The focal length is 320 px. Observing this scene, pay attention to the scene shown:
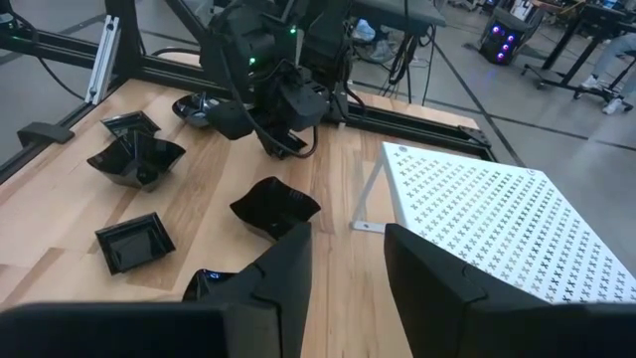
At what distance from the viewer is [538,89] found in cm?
413.9

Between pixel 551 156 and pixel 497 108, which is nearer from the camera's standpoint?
pixel 551 156

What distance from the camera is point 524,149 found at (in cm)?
276.3

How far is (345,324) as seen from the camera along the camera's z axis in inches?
13.57

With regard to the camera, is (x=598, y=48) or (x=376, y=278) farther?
(x=598, y=48)

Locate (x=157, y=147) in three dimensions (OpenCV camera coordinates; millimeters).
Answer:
(-223, -46, 447)

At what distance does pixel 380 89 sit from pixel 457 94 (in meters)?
1.017

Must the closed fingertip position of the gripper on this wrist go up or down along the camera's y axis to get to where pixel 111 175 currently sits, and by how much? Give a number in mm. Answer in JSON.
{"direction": "up", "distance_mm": 25}

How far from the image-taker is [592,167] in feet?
9.090

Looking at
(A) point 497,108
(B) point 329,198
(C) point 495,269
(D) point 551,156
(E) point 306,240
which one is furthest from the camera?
(A) point 497,108

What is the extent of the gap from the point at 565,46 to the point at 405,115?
5.251 meters

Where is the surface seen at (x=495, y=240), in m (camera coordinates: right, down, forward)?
(0.160, 0.053, 0.292)

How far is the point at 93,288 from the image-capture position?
1.024 ft

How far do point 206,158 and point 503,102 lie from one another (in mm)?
3834

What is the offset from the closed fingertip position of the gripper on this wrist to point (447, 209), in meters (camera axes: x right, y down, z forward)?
(0.113, 0.008, 0.200)

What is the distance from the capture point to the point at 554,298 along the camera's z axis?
0.255m

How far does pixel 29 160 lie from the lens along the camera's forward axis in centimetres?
41.1

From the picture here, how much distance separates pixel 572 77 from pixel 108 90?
559.5cm

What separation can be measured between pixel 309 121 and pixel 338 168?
15.8 cm

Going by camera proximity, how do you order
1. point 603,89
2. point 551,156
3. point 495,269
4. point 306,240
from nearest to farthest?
point 306,240 < point 495,269 < point 551,156 < point 603,89

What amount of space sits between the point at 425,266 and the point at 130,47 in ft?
2.211

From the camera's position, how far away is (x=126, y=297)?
31.3 cm

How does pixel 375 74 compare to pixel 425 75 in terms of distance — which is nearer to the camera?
pixel 375 74

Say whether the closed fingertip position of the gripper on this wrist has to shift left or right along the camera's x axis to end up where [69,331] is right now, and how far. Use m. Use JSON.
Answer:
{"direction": "left", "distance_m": 0.039}

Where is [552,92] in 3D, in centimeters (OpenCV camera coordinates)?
(302.0, -114.0, 414.6)

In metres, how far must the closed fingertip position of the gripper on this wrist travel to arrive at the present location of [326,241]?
0.321

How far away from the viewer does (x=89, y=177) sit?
41.3cm
